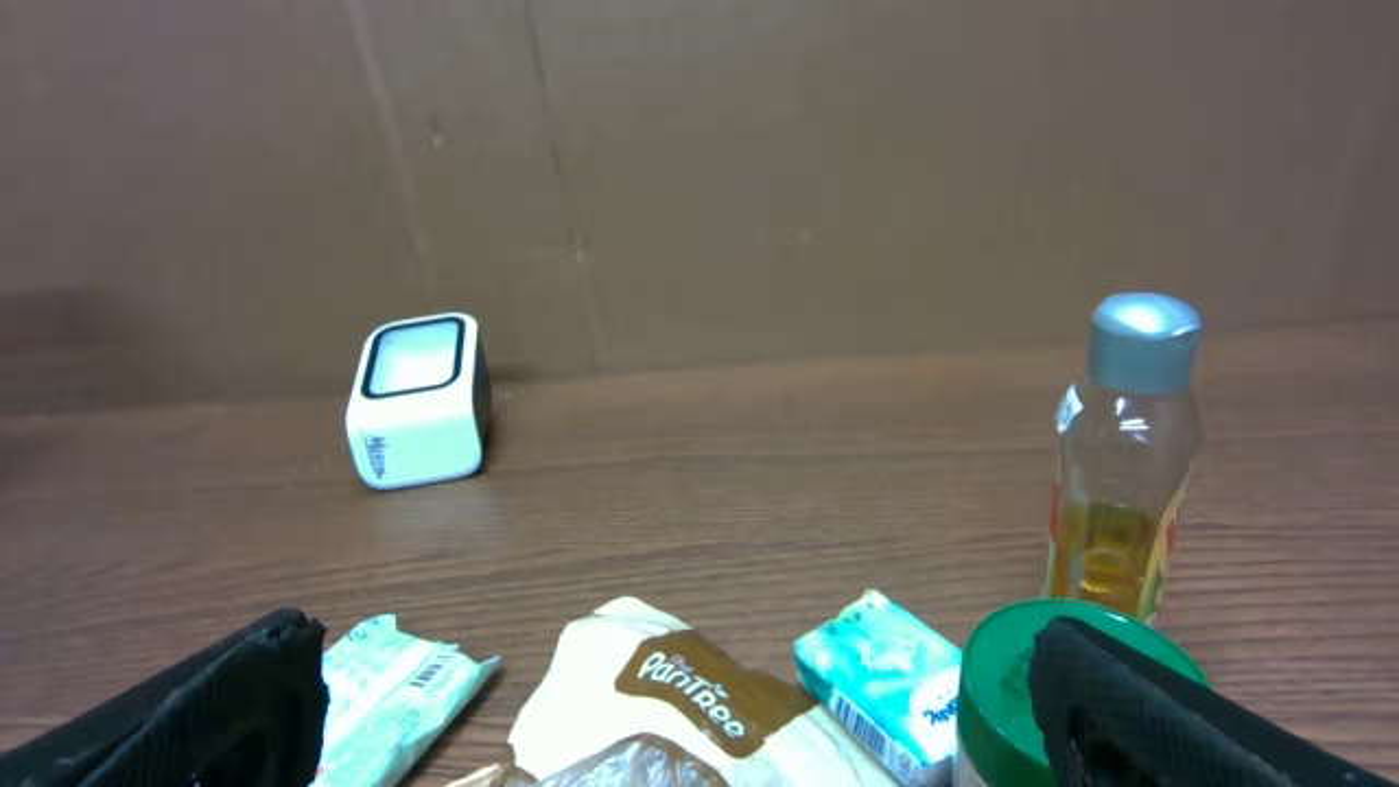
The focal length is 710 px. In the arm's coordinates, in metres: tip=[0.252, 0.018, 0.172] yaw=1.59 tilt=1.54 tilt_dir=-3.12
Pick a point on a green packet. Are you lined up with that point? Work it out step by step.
Green packet: pixel (405, 680)
Going straight down, the gripper lands: below the image
Error right in the image ≈ -0.150 m
Error up in the image ≈ 0.154 m
Image right, in the arm's axes = (cos(yaw), sin(yaw)) = (cos(1.59), sin(1.59)) = (-0.019, 1.000)
Image up, in the arm's axes = (-sin(yaw), cos(yaw)) = (-1.000, -0.019)
Move = error right · image right + error up · image up = -0.150 · (-0.019, 1.000) + 0.154 · (-1.000, -0.019) = (-0.151, -0.153) m
New position = tip + move = (0.252, 0.018) + (-0.151, -0.153) = (0.101, -0.135) m
Distance to move = √((-0.151)² + (-0.153)²) = 0.215 m
Lined up (within 0.02 m)? 0.215 ≥ 0.02, so no
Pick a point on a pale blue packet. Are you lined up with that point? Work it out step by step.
Pale blue packet: pixel (877, 663)
Going straight down, the gripper lands: below the image
Error right in the image ≈ 0.055 m
Error up in the image ≈ 0.138 m
Image right, in the arm's axes = (cos(yaw), sin(yaw)) = (cos(1.59), sin(1.59)) = (-0.019, 1.000)
Image up, in the arm's axes = (-sin(yaw), cos(yaw)) = (-1.000, -0.019)
Move = error right · image right + error up · image up = 0.055 · (-0.019, 1.000) + 0.138 · (-1.000, -0.019) = (-0.139, 0.052) m
New position = tip + move = (0.252, 0.018) + (-0.139, 0.052) = (0.113, 0.070) m
Distance to move = √((-0.139)² + 0.052²) = 0.148 m
Lined up (within 0.02 m)? 0.148 ≥ 0.02, so no
